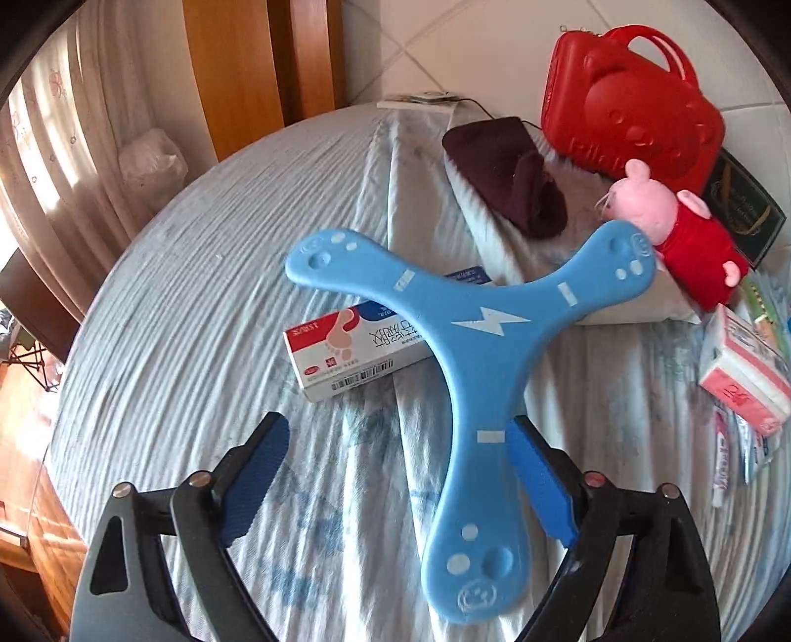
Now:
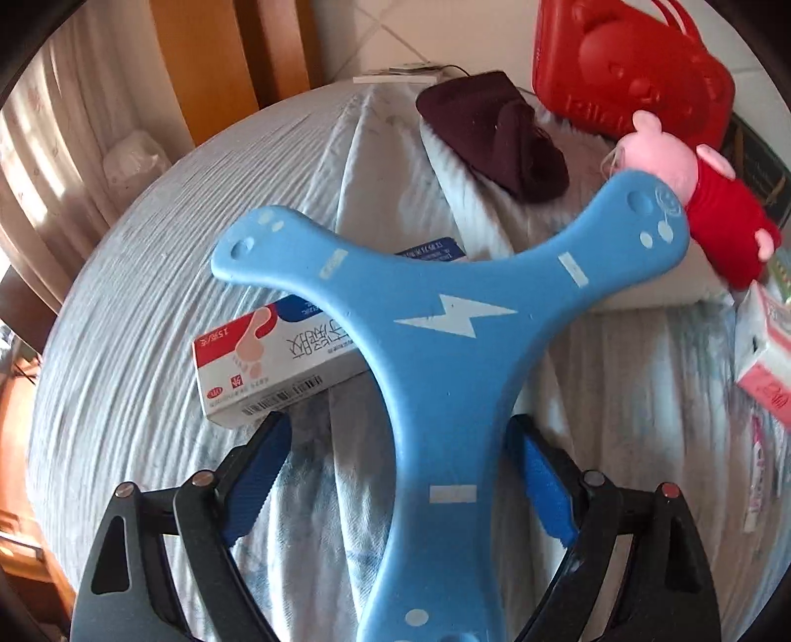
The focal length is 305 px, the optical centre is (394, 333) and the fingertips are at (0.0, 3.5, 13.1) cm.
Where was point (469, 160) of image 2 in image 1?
[489, 200]
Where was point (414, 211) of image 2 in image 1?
[446, 240]
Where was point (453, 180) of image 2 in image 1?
[477, 217]
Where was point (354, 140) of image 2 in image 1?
[392, 173]
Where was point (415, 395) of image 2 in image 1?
[466, 372]
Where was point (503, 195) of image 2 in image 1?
[515, 232]
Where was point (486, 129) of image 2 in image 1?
[504, 175]
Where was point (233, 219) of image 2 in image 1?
[292, 232]
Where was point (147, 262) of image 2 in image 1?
[201, 261]
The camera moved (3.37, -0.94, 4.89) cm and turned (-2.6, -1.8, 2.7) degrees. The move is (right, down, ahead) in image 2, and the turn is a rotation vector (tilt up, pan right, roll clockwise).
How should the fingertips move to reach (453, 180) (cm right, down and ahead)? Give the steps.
In image 1: (477, 217)
Lens distortion: large, but it has little effect on this depth
Without the rotation = (477, 217) rotated by (2.6, 1.8, -2.7) degrees = (483, 196)
Disparity in x = 483 - 453 = 30 px
Pixels from centre = 483 - 394 = 89 px
Depth = (focal length · move right - pixels from centre · move ahead) / disparity = (305 · 3.37 - 89 · 4.89) / 30 = (1027.85 - 435.21) / 30 = 592.64 / 30 = 19.8 cm
Right of the camera ≈ 4.3 cm
Down from the camera ≈ -11.1 cm
Offset = (right, down, depth) - fingertips = (4.3, -11.1, 19.8) - (0.0, 3.5, 13.1) = (4.3, -14.6, 6.7) cm
Would the fingertips close on that exact spot? no
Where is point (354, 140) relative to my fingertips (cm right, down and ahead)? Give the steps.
In image 1: (392, 173)
Lens distortion: too large to triangulate
Depth by eye ≈ 23.1 cm
Right of the camera ≈ -3.6 cm
Down from the camera ≈ -17.2 cm
Offset = (right, down, depth) - fingertips = (-3.6, -17.2, 23.1) - (0.0, 3.5, 13.1) = (-3.6, -20.7, 10.0) cm
Would the fingertips close on that exact spot? no
